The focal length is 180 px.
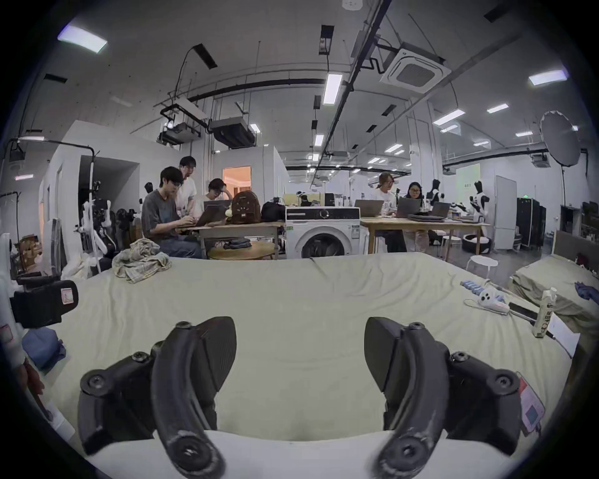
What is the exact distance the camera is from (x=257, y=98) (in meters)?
5.023

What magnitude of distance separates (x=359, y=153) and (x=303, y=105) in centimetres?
351.7

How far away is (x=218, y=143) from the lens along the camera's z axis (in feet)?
18.347

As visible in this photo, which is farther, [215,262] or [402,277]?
[215,262]

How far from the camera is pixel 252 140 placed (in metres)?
5.380

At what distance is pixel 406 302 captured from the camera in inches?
17.57

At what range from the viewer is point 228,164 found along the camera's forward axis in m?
5.661

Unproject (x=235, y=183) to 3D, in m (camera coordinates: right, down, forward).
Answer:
(-2.338, -2.039, 5.974)

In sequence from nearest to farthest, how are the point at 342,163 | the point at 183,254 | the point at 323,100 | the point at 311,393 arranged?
1. the point at 311,393
2. the point at 183,254
3. the point at 323,100
4. the point at 342,163

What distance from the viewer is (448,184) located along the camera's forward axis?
469.1 centimetres

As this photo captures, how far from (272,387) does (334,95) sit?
4.512 meters

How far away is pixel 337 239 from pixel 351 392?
120.0cm

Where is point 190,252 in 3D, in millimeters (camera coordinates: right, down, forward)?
(-947, 111, 1354)

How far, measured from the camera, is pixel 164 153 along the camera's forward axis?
3948 mm

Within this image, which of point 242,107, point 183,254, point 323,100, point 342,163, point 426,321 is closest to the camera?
point 426,321

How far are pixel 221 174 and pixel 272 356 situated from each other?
6611 mm

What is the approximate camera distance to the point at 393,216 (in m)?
1.753

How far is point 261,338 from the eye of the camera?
1.141 feet

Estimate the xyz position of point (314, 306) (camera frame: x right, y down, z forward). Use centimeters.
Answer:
(4.3, 18.8, 47.8)

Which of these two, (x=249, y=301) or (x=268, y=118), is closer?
(x=249, y=301)

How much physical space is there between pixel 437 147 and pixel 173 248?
7.756 meters

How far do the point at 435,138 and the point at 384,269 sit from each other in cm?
708.5

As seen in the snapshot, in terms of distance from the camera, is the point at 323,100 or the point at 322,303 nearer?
the point at 322,303
